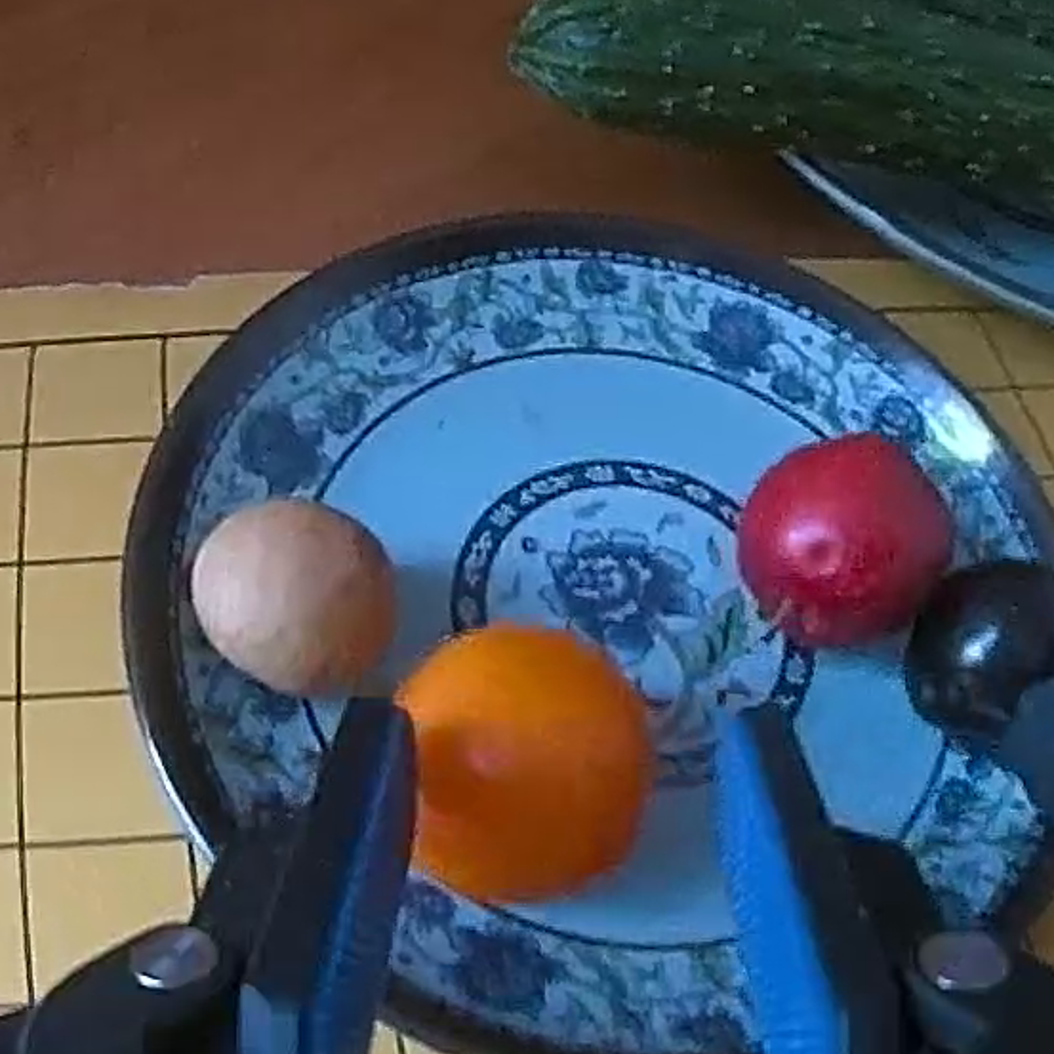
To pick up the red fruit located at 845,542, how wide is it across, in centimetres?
3.2cm.

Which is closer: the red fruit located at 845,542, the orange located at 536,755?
The orange.

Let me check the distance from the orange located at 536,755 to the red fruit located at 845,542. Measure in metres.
0.056m.

